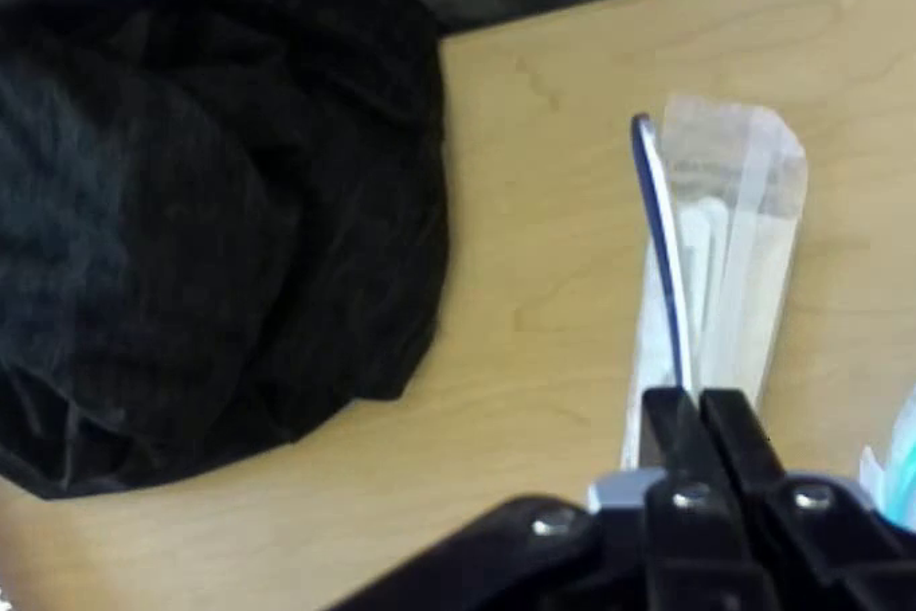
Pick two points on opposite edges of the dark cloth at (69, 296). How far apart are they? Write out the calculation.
True span ≈ 18.8 cm
Endpoints: (32, 5), (94, 492)
Span in the image = sqrt((94 - 32)^2 + (492 - 5)^2) = 491 px
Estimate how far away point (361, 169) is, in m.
0.359
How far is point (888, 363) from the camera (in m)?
0.374
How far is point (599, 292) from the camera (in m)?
0.386
